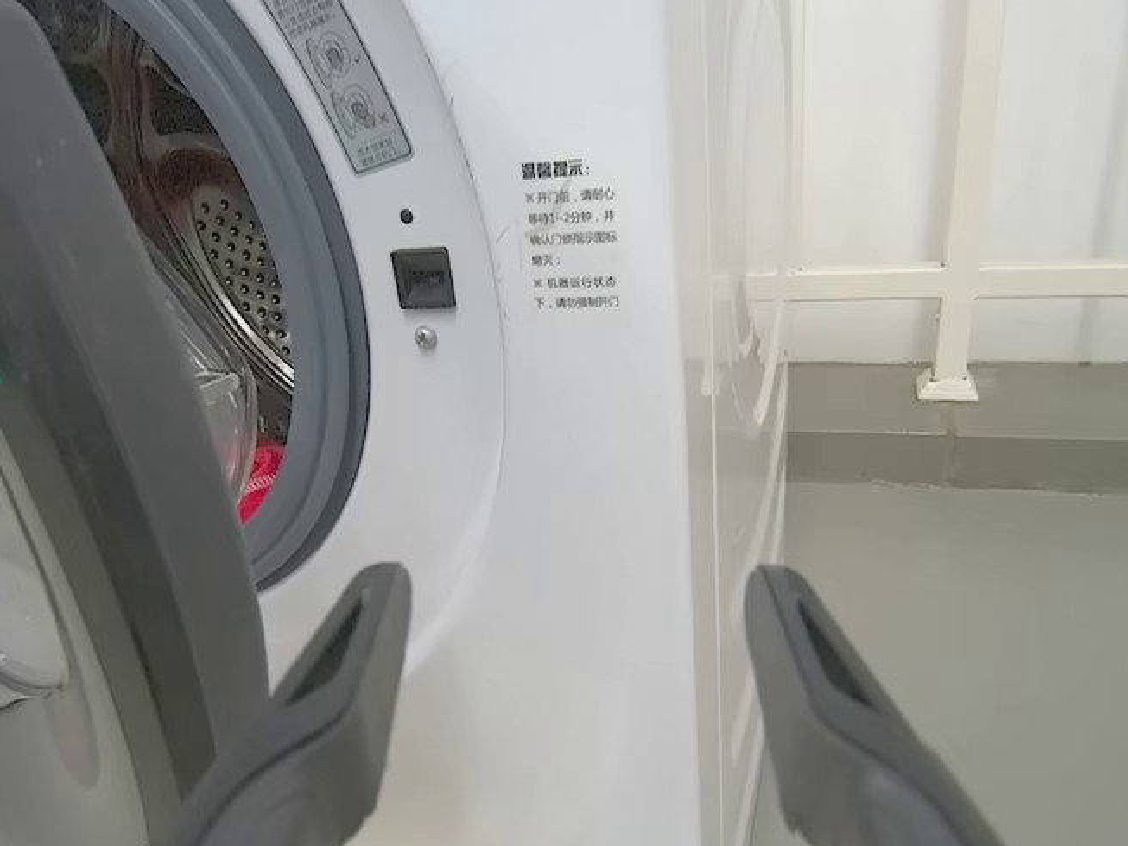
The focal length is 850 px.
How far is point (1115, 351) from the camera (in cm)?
123.5
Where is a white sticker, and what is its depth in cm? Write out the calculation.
Location: (570, 199)
Edge pixels: (571, 159), (574, 314)
Span in the image = √((574 − 571)² + (314 − 159)²) = 155 px
True span ≈ 4.8 cm
Depth = focal length × true span ÷ span in the image = 850 × 4.8 ÷ 155 = 26.3 cm
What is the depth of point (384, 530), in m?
0.384
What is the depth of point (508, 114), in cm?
26.1
